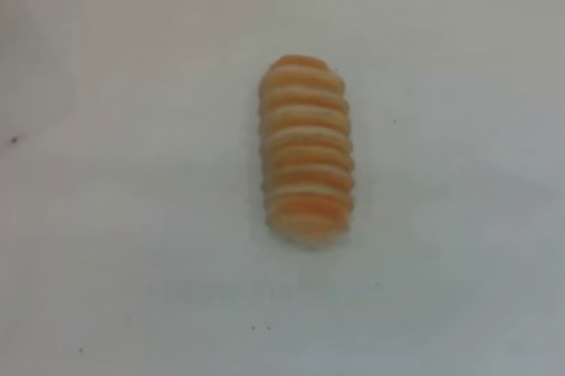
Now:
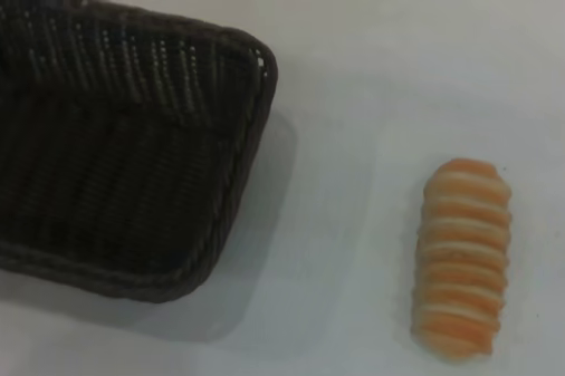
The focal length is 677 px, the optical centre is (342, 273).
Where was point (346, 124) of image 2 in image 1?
[172, 44]
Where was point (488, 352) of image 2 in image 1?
[346, 229]
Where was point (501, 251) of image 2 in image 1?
[344, 134]
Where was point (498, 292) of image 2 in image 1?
[346, 171]
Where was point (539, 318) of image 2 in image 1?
[391, 197]
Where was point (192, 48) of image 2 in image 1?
out of view
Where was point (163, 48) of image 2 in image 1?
out of view
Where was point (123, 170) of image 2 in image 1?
out of view
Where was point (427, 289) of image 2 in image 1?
[276, 176]
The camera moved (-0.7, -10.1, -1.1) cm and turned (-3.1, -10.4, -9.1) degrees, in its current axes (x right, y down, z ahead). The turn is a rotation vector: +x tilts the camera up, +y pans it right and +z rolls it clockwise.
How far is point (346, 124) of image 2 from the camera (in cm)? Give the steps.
Match in image 1: (172, 44)
Lens distortion: small
Without the rotation = (172, 44) rotated by (3.1, 10.4, 9.1) degrees = (336, -6)
Disparity in y = -6 - 124 = -130 px
Pixels from centre = -6 - 273 = -279 px
Depth = (focal length * move down - pixels from centre * move ahead) / disparity = (677 * (-10.1) - (-279) * (-1.1)) / (-130) = (-6837.7 - 306.9) / (-130) = -7144.6 / (-130) = 55.0 cm
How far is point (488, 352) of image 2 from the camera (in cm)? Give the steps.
Match in image 1: (346, 229)
Lens distortion: small
Without the rotation = (346, 229) rotated by (3.1, 10.4, 9.1) degrees = (480, 202)
Disparity in y = 202 - 352 = -150 px
Pixels from centre = 202 - 273 = -71 px
Depth = (focal length * move down - pixels from centre * move ahead) / disparity = (677 * (-10.1) - (-71) * (-1.1)) / (-150) = (-6837.7 - 78.1) / (-150) = -6915.8 / (-150) = 46.1 cm
